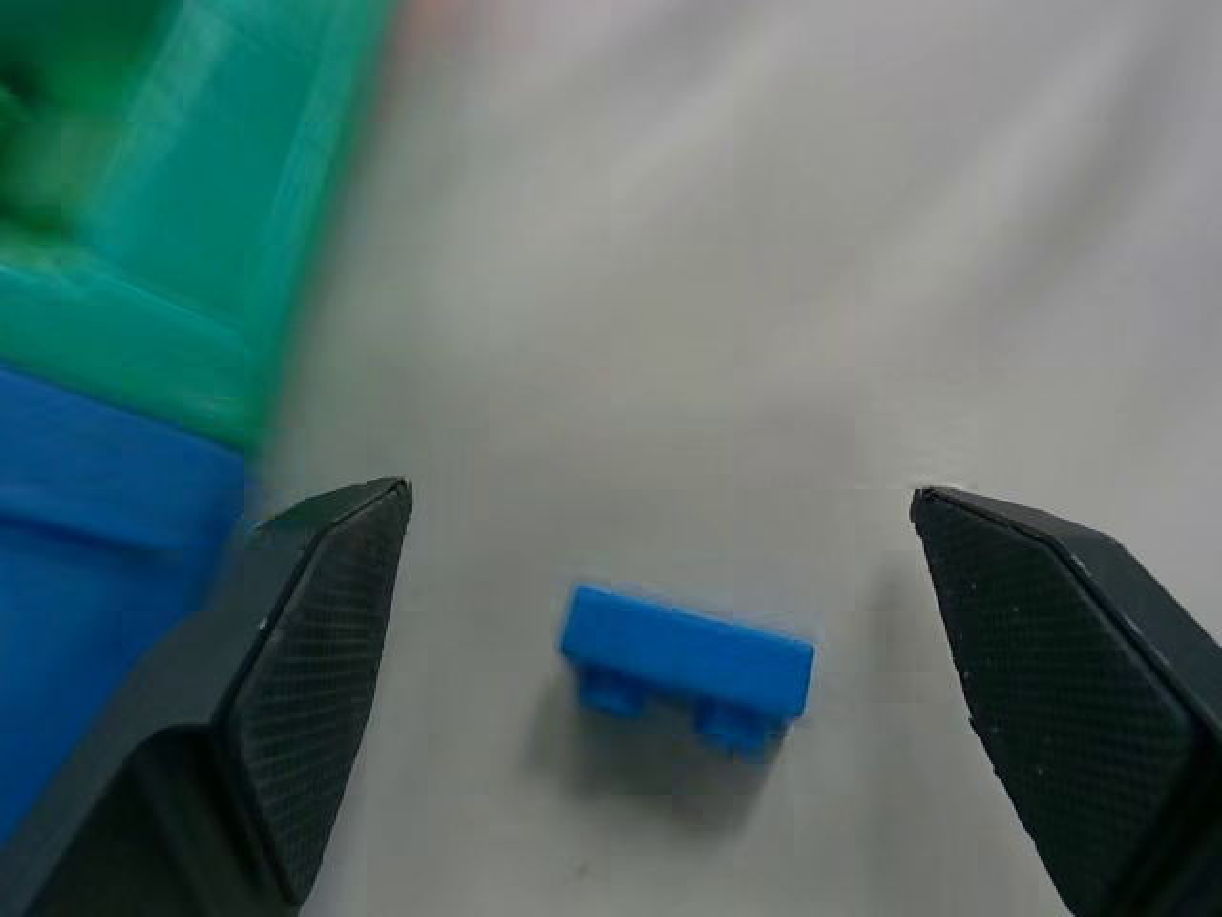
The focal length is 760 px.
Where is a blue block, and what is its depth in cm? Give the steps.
Location: (690, 665)
Edges: (560, 643), (804, 706)
Apparent size = sqrt((804 - 560)^2 + (706 - 643)^2) = 252 px
Physical size ≈ 3.2 cm
Distance from the camera = focal length * physical size / apparent size = 760 * 3.2 / 252 = 9.7 cm
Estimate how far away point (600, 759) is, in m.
0.105
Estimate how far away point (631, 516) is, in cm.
11.7
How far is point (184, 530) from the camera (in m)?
0.099
